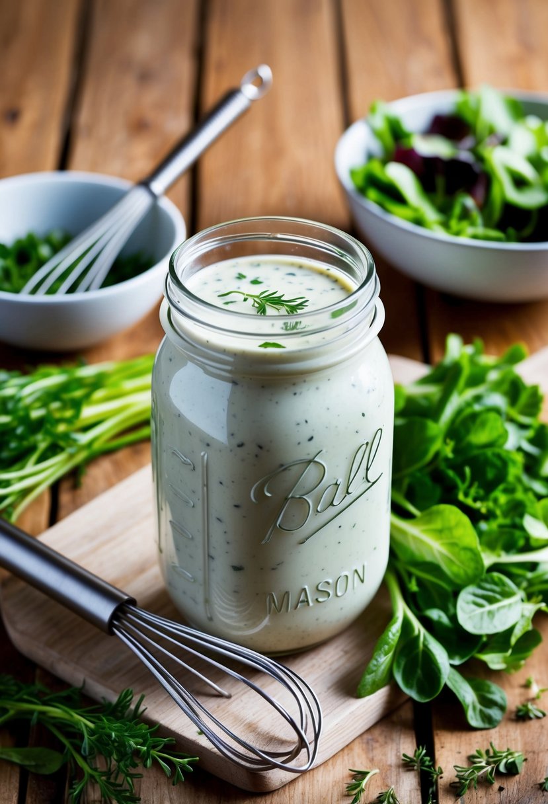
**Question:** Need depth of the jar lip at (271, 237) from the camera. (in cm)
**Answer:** 51.0 centimeters

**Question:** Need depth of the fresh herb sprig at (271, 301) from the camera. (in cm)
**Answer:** 47.4 centimeters

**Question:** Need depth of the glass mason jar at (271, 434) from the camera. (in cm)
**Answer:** 46.6 centimeters

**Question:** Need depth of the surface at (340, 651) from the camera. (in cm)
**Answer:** 53.2 centimeters

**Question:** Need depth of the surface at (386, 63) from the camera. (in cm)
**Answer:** 94.4 centimeters

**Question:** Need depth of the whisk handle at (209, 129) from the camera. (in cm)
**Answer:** 73.2 centimeters

